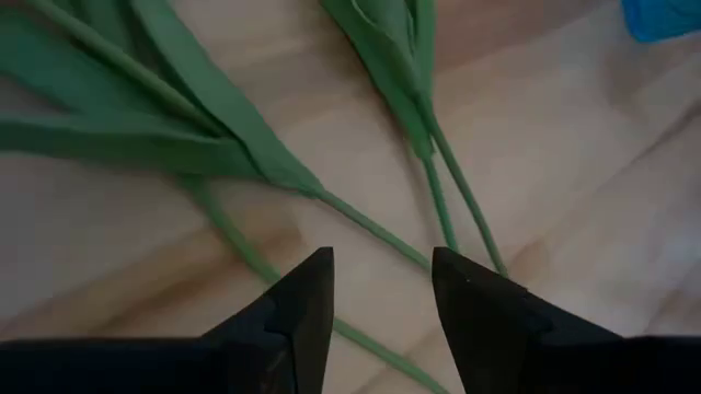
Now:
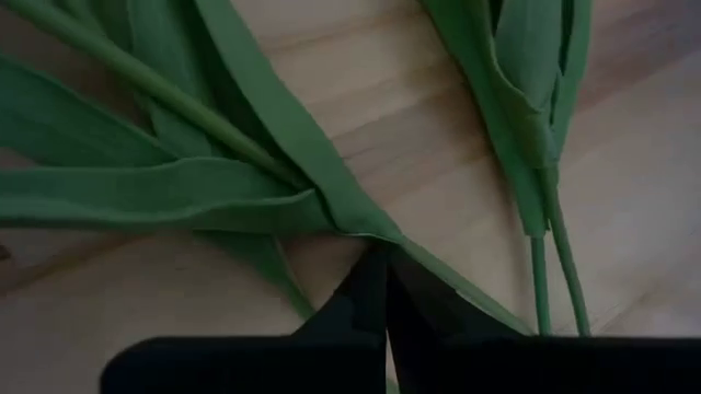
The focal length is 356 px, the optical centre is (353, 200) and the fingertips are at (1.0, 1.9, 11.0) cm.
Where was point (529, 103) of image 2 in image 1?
[386, 34]
